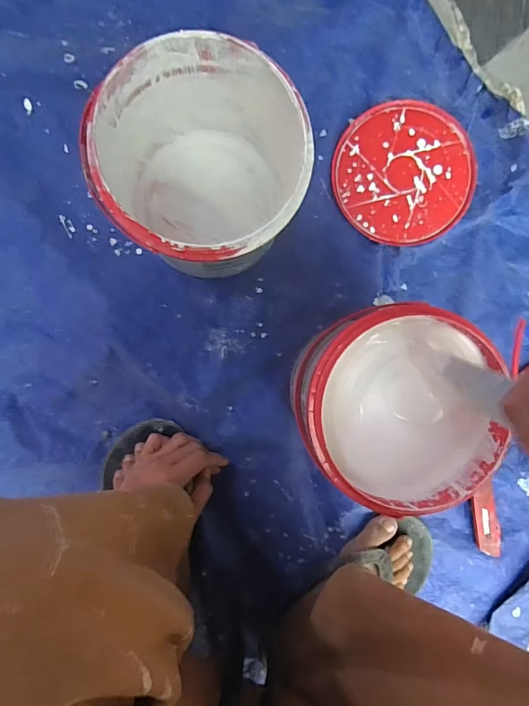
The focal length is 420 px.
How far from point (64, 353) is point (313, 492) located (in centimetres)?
35.1

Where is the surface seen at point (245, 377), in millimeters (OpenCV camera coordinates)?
(-23, 31, 528)

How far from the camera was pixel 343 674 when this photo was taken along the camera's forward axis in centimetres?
35.7

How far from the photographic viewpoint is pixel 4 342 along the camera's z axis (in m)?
0.511

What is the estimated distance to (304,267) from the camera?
533mm

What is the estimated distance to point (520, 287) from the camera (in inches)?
22.01

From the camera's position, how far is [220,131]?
516 millimetres

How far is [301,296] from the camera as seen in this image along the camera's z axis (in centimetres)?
53.5

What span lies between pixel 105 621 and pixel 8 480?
0.449m

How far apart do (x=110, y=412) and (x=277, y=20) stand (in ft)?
1.744

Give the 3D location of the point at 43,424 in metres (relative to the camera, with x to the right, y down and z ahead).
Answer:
(-0.269, 0.087, 0.515)

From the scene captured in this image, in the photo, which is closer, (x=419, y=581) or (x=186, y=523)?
(x=186, y=523)

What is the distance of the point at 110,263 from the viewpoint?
1.686 feet

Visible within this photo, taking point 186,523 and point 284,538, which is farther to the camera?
point 284,538

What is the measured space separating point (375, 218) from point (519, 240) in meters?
0.199

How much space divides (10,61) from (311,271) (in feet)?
1.437

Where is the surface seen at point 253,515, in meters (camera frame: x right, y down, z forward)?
(-0.014, 0.207, 0.539)

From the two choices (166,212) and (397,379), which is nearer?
(397,379)

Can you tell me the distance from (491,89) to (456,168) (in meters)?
0.101

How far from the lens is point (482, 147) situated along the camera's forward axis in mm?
555

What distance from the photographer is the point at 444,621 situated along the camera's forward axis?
349 mm
